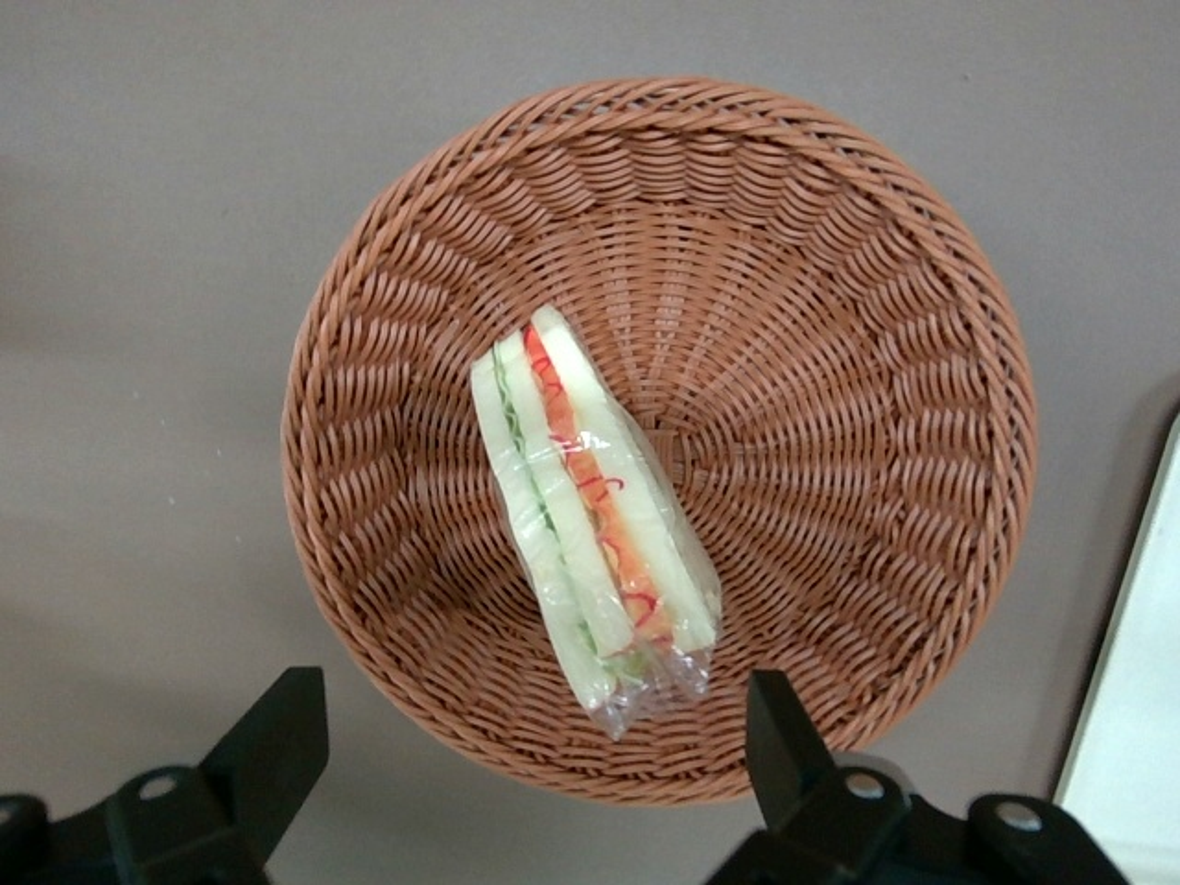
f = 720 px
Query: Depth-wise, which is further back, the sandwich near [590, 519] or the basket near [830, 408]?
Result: The basket.
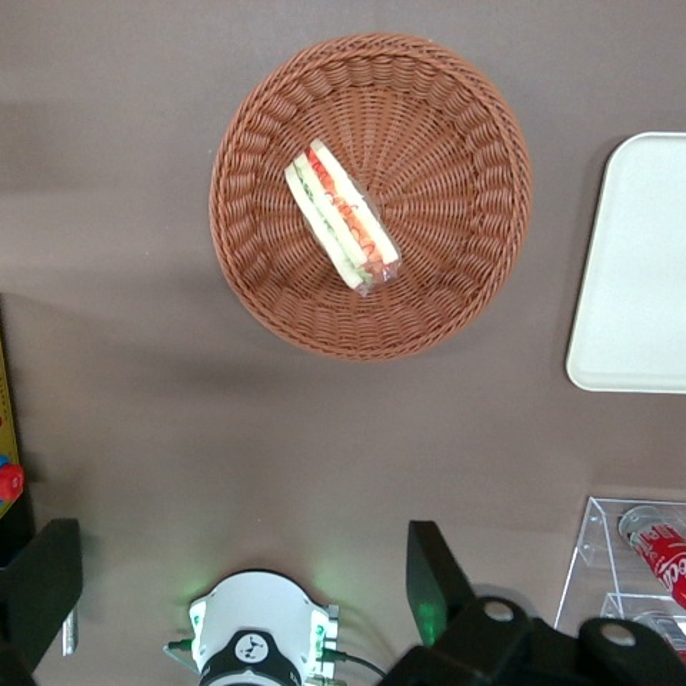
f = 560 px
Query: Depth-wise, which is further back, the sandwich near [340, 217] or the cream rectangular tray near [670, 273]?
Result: The cream rectangular tray.
